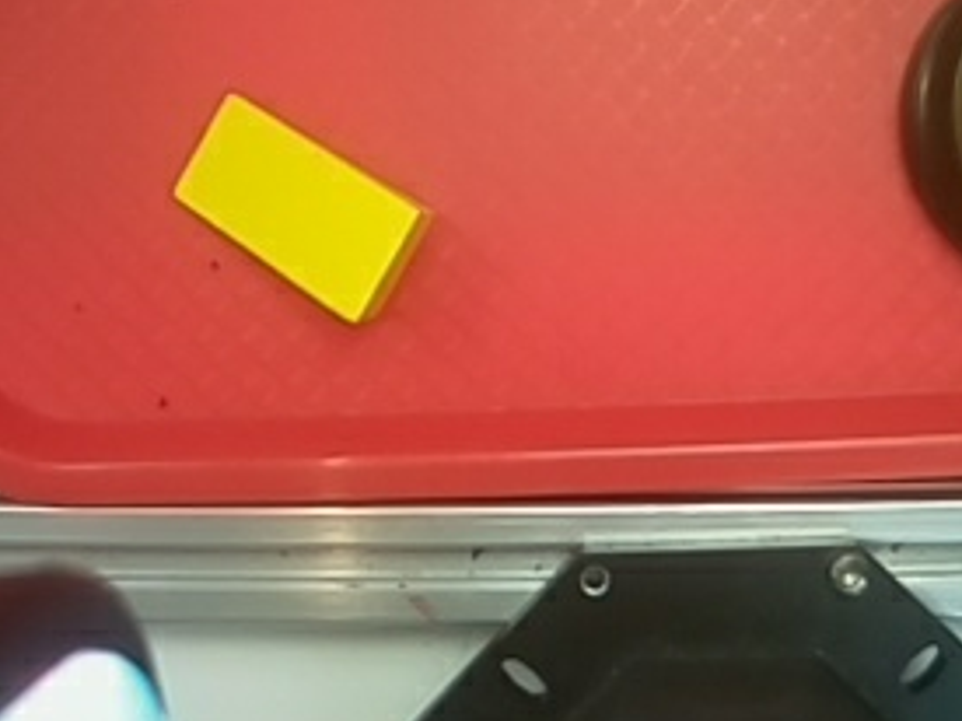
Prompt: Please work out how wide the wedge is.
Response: 3.6 cm.

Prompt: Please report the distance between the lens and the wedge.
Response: 31.9 cm.

